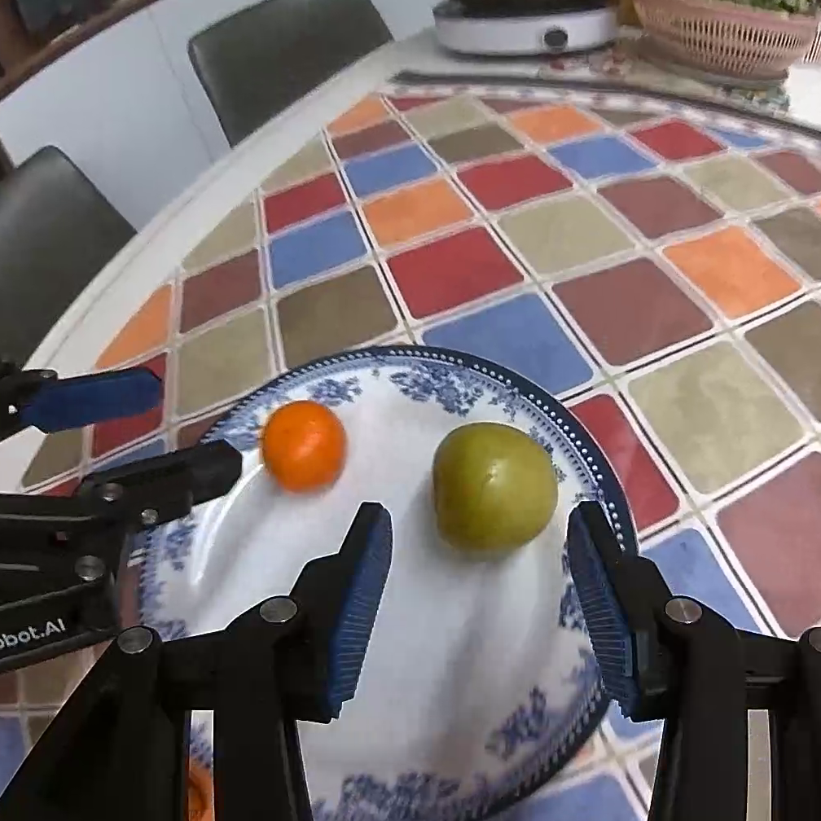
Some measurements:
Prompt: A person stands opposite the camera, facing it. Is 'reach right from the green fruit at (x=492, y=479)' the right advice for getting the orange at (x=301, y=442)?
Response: yes

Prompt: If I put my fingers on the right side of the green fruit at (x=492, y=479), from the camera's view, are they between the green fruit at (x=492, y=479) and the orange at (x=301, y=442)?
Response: no

